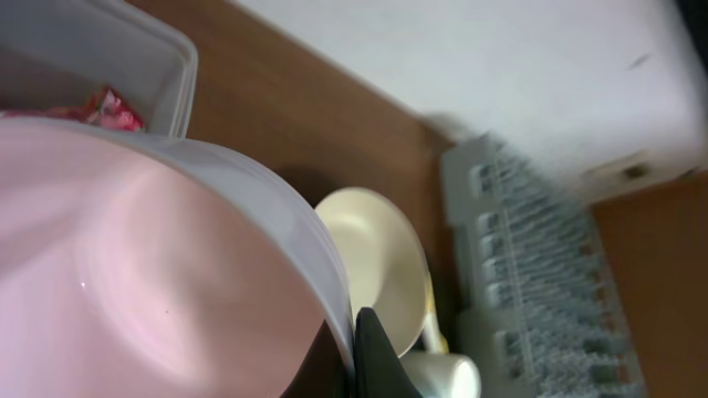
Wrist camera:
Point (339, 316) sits 8 cm from the camera.
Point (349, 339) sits 7 cm from the camera.
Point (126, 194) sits 12 cm from the camera.
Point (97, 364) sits 12 cm from the camera.
